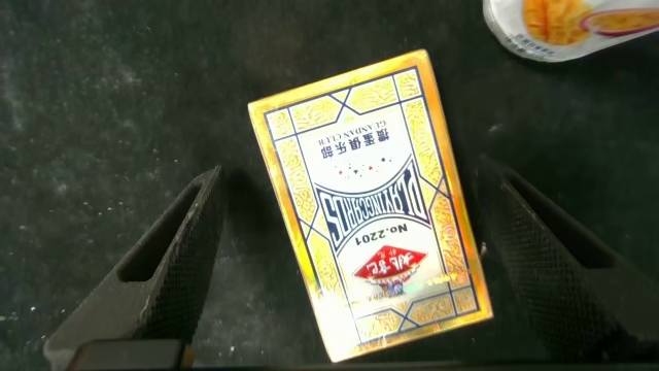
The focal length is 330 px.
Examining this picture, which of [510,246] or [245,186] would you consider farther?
[245,186]

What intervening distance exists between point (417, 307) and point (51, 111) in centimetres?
15.4

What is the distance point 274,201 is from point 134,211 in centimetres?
5.6

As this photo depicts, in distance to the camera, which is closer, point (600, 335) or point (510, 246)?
point (600, 335)

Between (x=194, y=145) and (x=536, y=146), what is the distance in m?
0.132

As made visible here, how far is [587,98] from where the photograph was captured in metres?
0.125

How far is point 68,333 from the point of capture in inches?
2.58

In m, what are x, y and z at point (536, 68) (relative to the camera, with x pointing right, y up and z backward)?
(0.080, 0.044, -0.124)

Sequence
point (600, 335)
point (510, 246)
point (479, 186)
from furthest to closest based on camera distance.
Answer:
point (479, 186) > point (510, 246) > point (600, 335)

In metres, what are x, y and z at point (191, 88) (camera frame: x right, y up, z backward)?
(-0.050, 0.036, -0.125)

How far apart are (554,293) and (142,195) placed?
0.137m

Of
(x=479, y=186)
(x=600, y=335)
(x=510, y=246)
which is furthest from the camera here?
(x=479, y=186)

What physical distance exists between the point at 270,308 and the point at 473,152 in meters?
0.102

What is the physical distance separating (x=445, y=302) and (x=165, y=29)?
0.142 meters

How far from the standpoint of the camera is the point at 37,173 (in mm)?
129

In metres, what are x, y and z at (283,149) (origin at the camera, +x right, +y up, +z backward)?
(-0.013, 0.011, -0.111)

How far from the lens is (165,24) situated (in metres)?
0.122

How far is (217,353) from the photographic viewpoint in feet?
0.449

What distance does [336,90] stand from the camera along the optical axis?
0.357 feet

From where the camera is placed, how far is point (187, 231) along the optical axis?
0.090 m

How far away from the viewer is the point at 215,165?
128 millimetres

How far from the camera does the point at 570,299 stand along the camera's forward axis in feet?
0.239
